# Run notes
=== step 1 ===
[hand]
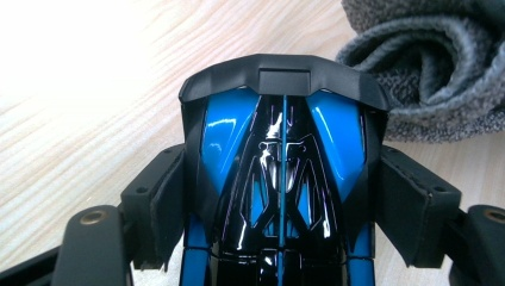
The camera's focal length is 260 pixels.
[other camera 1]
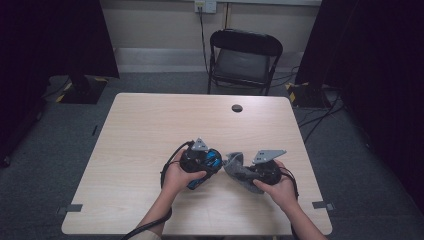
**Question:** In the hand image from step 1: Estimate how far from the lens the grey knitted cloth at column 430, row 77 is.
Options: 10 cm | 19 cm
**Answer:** 10 cm

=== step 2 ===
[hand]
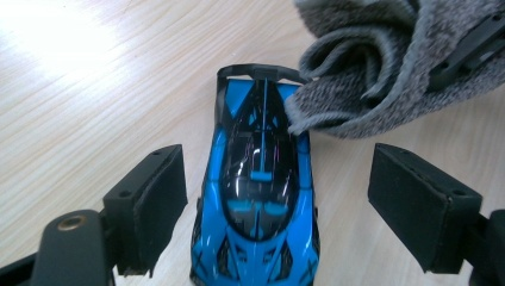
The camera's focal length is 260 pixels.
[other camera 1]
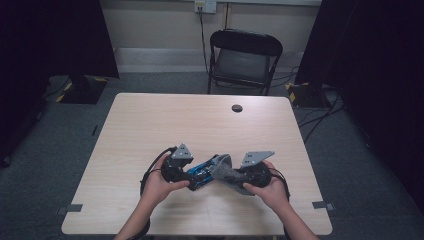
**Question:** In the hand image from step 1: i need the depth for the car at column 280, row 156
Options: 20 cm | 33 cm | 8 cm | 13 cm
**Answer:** 8 cm

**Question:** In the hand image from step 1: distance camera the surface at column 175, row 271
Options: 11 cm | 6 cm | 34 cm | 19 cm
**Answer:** 11 cm

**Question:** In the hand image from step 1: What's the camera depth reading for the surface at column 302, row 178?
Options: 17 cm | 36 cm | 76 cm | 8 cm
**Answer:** 8 cm

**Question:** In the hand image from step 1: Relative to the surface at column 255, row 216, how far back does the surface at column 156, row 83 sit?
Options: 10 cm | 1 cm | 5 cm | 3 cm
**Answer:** 10 cm

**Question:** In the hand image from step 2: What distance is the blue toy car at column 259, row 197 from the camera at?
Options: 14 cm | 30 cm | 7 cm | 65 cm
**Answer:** 14 cm

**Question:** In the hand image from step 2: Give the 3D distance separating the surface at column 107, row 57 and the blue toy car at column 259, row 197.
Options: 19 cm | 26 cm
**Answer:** 19 cm

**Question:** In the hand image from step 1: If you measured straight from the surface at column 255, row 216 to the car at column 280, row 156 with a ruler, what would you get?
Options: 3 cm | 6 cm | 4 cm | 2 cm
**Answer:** 2 cm

